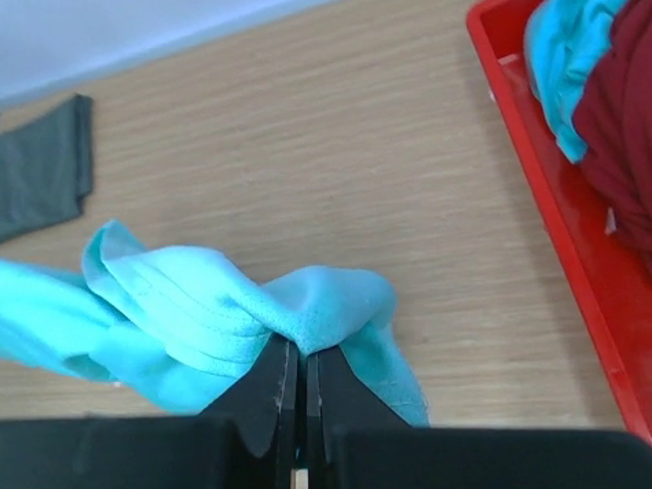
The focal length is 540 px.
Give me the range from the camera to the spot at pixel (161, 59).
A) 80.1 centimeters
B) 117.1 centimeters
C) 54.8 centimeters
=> A
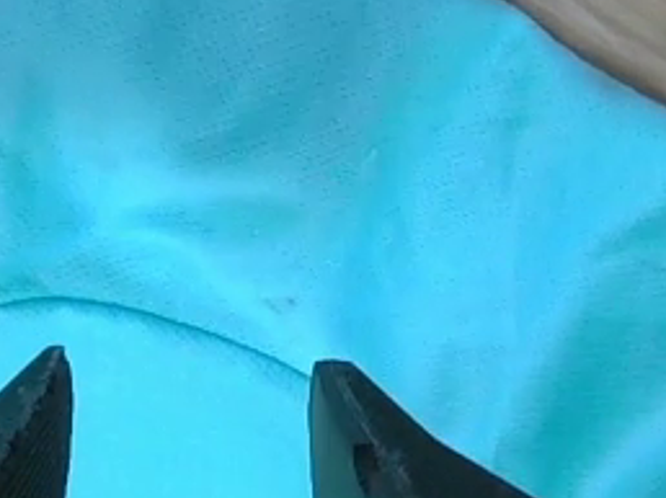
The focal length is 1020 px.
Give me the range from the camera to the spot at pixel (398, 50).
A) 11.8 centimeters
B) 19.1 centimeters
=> B
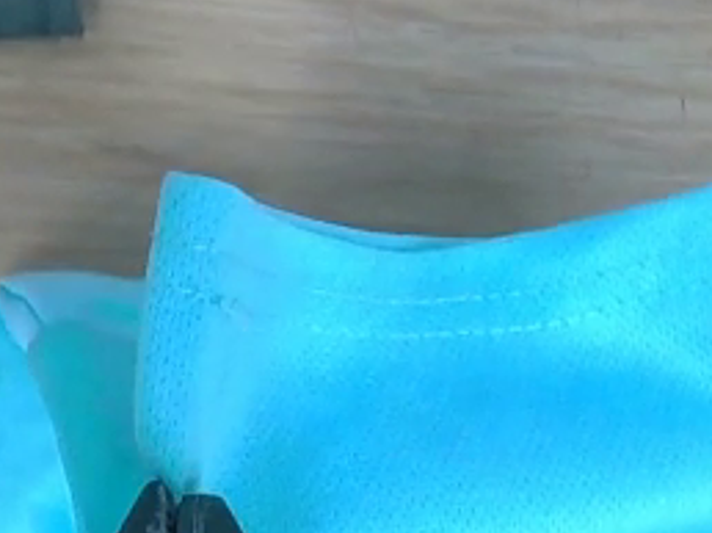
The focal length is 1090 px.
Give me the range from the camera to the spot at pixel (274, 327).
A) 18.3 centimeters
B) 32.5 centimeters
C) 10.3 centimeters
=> A
